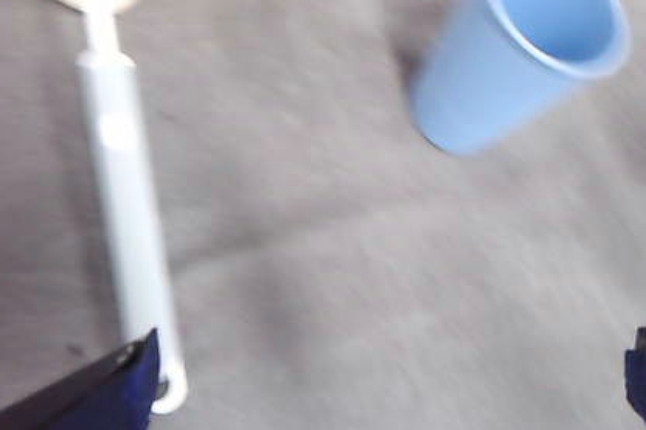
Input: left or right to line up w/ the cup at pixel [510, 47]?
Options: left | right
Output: right
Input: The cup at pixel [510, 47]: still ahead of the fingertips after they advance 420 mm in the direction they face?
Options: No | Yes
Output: No
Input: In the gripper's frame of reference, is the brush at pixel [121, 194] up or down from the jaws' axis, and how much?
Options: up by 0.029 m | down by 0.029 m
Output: down by 0.029 m
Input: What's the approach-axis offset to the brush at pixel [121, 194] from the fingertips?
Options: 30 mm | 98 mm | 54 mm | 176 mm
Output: 176 mm
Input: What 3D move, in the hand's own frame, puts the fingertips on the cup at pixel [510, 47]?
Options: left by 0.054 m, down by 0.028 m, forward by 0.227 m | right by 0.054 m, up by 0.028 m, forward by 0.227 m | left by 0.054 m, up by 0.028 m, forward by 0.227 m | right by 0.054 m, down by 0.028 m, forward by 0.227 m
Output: right by 0.054 m, up by 0.028 m, forward by 0.227 m
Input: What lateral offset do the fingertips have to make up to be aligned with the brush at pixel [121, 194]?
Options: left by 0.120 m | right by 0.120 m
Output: left by 0.120 m
